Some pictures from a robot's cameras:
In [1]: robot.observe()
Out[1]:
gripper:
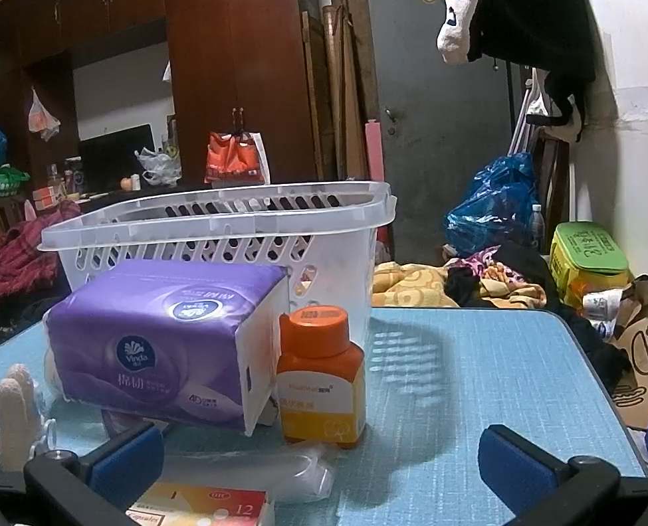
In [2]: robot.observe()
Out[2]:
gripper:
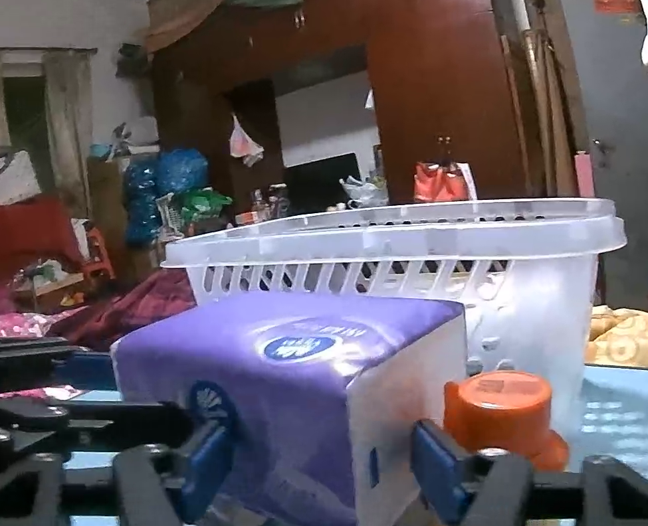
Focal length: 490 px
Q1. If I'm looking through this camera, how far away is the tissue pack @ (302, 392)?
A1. About 13.5 cm

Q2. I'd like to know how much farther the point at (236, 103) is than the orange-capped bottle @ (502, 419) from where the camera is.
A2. About 317.4 cm

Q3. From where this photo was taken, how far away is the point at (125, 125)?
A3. About 358.7 cm

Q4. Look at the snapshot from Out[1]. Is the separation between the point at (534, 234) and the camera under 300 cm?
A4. Yes

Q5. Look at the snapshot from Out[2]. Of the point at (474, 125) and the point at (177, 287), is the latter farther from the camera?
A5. No

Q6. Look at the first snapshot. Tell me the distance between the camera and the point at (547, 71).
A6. About 123.6 cm

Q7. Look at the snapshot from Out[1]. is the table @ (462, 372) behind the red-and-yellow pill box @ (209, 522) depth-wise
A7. Yes

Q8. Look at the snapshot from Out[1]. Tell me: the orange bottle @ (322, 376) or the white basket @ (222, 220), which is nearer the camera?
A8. The orange bottle

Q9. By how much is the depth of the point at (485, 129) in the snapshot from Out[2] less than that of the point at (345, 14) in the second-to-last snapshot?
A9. 40.5 cm

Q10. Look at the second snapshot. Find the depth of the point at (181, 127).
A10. About 352.5 cm

